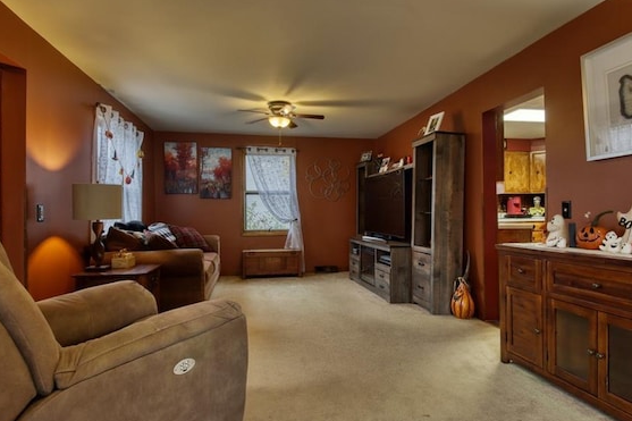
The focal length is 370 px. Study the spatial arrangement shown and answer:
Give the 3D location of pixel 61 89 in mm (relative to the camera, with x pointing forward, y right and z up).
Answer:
(3134, -2113, 1008)

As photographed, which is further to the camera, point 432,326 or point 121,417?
point 432,326

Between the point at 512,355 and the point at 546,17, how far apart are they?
234cm

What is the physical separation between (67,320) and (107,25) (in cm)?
215

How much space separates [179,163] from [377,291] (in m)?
3.84

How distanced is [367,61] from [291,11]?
40.1 inches

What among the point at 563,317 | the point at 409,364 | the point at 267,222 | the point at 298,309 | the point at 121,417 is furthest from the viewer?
the point at 267,222

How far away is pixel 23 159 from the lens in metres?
2.64

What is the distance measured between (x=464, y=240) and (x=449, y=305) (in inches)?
27.9

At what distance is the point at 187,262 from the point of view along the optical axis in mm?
3618

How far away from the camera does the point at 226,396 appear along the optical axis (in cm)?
156

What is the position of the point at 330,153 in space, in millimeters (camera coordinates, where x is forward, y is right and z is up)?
(6687, 270, 1022)

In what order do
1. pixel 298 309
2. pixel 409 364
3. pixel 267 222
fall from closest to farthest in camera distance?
1. pixel 409 364
2. pixel 298 309
3. pixel 267 222

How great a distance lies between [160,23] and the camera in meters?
2.63

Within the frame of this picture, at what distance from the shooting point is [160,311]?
359 centimetres

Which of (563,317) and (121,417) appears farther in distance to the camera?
(563,317)

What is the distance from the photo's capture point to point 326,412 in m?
1.96

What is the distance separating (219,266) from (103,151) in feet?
8.36

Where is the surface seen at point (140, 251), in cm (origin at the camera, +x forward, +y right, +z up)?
(368, -174, -41)

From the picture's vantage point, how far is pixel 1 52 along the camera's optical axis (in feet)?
7.98

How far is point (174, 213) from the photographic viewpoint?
6194 mm

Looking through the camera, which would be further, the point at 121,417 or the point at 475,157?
the point at 475,157

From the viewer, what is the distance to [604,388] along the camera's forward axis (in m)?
1.87
